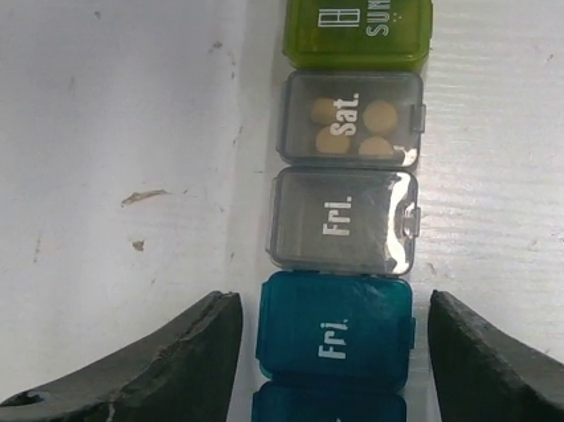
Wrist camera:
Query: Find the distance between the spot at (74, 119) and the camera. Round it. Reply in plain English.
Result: The z-distance from the camera to the spot at (74, 119) is 19 centimetres.
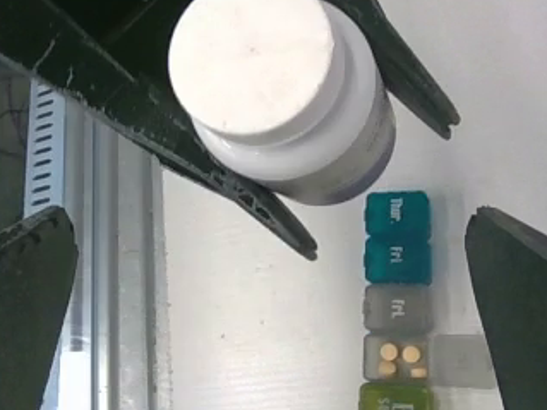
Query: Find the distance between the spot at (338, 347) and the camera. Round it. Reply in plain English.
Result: The z-distance from the camera to the spot at (338, 347) is 43 centimetres.
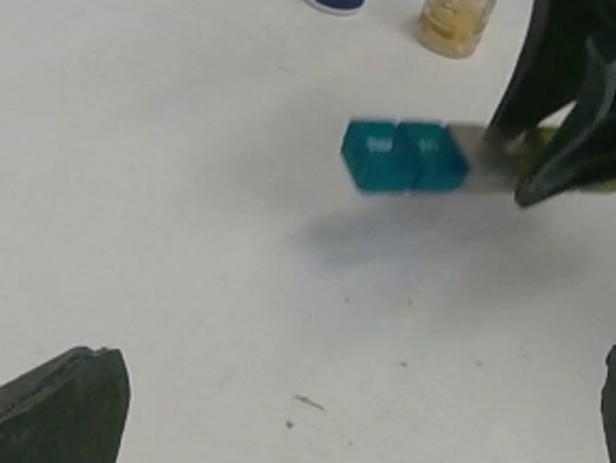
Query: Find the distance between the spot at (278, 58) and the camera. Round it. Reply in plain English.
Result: The z-distance from the camera to the spot at (278, 58) is 58 centimetres.
